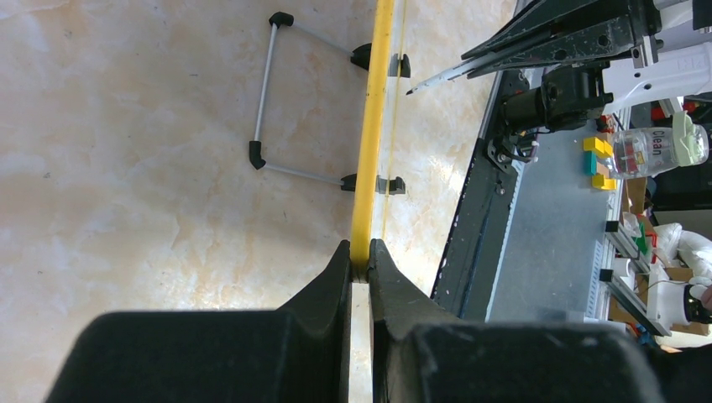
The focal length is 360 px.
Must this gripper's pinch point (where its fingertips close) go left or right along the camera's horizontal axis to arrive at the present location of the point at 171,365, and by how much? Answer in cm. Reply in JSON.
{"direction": "left", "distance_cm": 1.7}

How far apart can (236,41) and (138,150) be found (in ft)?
0.43

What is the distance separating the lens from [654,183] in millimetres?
3665

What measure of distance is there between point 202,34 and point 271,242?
7.56 inches

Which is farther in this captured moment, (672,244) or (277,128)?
(672,244)

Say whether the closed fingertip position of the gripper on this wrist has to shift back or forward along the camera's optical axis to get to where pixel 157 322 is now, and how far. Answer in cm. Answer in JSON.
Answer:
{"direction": "back", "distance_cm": 11.3}

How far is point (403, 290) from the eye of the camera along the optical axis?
92 millimetres

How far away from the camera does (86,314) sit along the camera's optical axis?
24.9 centimetres

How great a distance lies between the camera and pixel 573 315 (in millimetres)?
721

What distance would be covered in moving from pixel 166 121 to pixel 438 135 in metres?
0.34

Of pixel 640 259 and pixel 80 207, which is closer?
pixel 80 207

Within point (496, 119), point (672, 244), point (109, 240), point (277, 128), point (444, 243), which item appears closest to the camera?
point (109, 240)

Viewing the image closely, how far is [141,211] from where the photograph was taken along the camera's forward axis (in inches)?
10.77

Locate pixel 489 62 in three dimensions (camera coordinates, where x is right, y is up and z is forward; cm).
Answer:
(10.6, 11.6, 30.2)

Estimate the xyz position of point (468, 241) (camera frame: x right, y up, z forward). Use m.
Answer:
(0.155, -0.058, 0.526)

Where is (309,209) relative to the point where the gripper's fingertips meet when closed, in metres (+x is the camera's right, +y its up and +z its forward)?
(-0.053, 0.011, 0.216)

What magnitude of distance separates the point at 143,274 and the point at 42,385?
0.09 metres

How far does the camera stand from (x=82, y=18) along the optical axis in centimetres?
25.9

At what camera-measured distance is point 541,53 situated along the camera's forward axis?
27.1cm

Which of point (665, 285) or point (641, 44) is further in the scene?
point (665, 285)

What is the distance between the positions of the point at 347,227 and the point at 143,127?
21.0 centimetres

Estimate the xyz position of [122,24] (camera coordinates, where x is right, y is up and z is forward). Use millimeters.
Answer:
(-183, 135, 274)

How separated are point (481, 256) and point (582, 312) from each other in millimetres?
382

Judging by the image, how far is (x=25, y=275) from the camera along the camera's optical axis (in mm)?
231

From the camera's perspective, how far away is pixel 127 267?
26.6 centimetres

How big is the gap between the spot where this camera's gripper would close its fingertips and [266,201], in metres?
0.21

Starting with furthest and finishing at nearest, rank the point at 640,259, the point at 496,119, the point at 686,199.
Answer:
the point at 686,199
the point at 640,259
the point at 496,119
